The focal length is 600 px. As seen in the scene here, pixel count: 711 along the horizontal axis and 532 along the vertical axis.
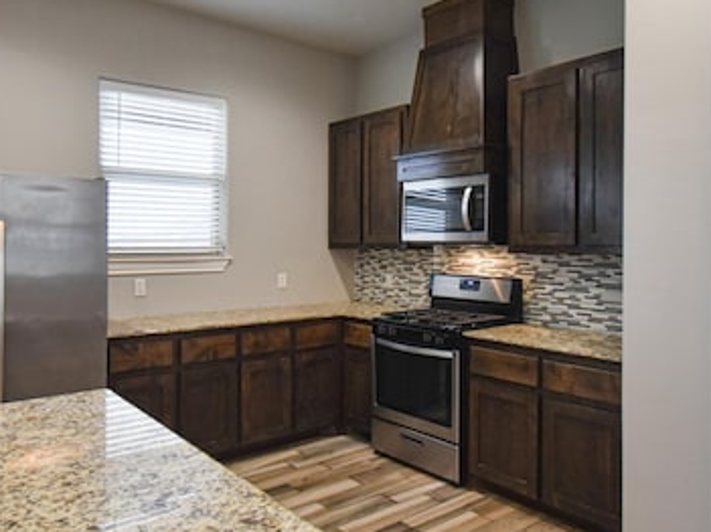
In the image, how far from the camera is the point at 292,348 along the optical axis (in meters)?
3.96

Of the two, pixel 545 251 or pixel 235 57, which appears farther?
pixel 235 57

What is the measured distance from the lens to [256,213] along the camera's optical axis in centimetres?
438

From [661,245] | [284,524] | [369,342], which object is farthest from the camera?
[369,342]

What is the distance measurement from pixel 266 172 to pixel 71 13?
1582 millimetres

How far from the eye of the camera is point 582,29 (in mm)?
3297

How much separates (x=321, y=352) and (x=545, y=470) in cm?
169

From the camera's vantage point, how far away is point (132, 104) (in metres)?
3.84

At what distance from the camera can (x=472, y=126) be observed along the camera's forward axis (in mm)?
3484

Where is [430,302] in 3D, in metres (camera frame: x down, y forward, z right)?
(0.25, 4.20, 0.53)

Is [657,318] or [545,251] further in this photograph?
[545,251]

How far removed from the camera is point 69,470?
1.24 metres

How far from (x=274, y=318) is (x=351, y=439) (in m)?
1.00

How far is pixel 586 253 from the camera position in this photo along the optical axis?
321 cm

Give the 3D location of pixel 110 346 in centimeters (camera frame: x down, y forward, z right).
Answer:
(43, 327, -132)

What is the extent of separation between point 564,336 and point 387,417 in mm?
1211

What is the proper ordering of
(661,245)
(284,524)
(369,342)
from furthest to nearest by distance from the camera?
(369,342) > (661,245) > (284,524)

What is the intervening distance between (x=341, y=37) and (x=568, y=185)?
2.22 meters

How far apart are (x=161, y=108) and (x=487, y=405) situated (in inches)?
109

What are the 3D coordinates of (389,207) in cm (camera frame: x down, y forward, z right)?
(-42, 421, 24)

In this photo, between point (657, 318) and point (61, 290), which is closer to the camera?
point (657, 318)

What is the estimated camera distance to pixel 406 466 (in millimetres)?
3654

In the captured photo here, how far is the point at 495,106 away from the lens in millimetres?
3517
